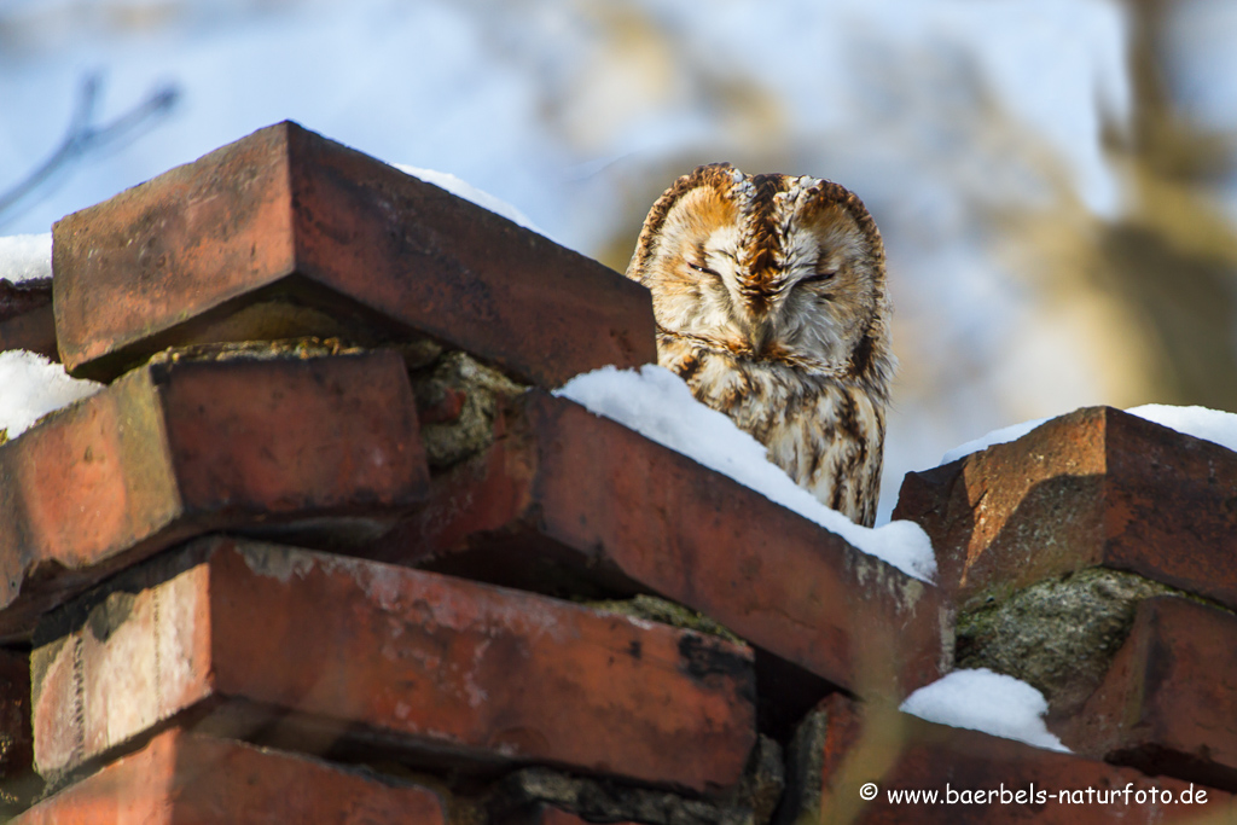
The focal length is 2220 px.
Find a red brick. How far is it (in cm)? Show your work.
Position in the image: (389, 667)
Edge pixels: (42, 637), (750, 702)
Apparent size = √((750 - 42)² + (702 - 637)²) = 711 px
Real size ≈ 27.0 cm
Depth = focal length × real size / apparent size = 2220 × 27.0 / 711 = 84.3 cm
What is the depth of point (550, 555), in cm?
89.2
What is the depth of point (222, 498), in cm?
81.9
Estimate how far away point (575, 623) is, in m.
0.88
